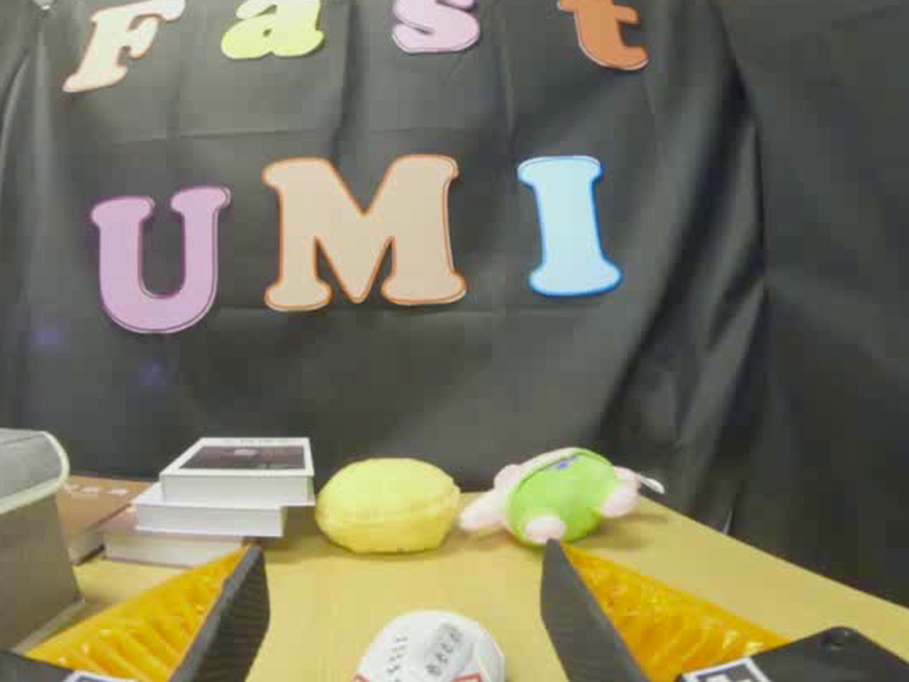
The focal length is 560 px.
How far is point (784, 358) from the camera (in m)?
0.975
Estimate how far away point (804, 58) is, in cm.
86.0
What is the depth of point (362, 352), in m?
1.103
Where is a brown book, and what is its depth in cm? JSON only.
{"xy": [92, 497], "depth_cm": 67.4}
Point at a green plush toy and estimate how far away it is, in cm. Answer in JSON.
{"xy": [567, 489], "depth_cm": 59.4}
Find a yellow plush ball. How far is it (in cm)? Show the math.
Position in the image: (385, 506)
Endpoints: (316, 505), (457, 505)
Size in the image = 457 − 316 = 141 px
True size ≈ 16.6 cm
Depth = focal length × true size ÷ size in the image = 560 × 16.6 ÷ 141 = 65.9 cm
